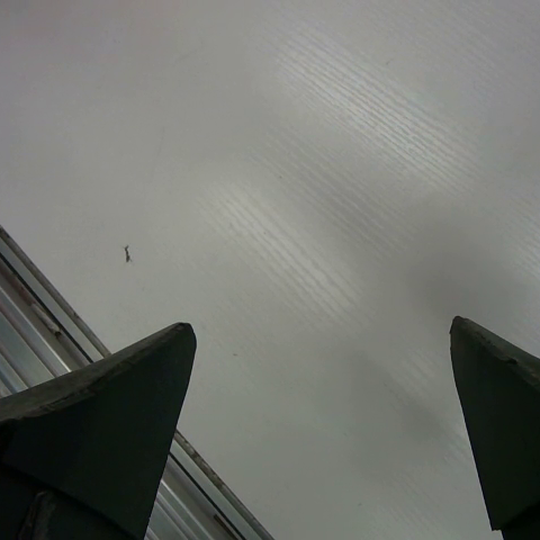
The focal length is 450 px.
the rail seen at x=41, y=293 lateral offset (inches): left: 9
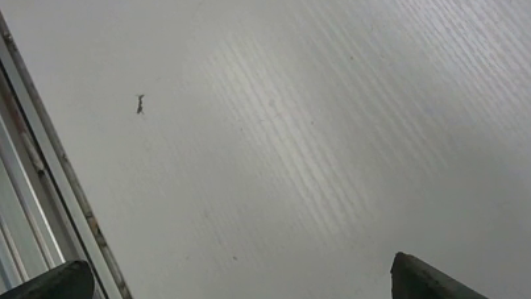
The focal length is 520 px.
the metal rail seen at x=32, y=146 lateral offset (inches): left: 6
